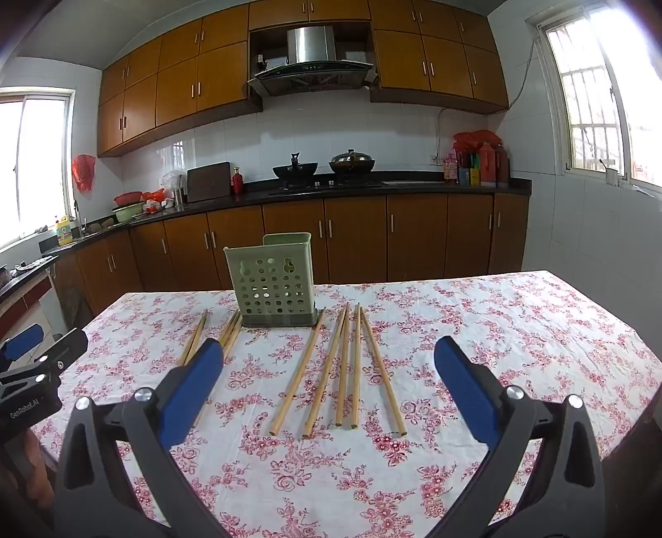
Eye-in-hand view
### Give me the depth of the spot at (340, 225). Give it in metres. Leave out the unit.
1.5

### I'm wondering how far the spot at (483, 119) is from the spot at (225, 217). Give it in metres. Leave out the unit.
2.3

### Say the depth of the spot at (318, 256). Give it in metres. Leave out the unit.
1.6

### How far into the scene is the spot at (171, 235), counting from the camera? Give it in metres. Leave out the unit.
1.5

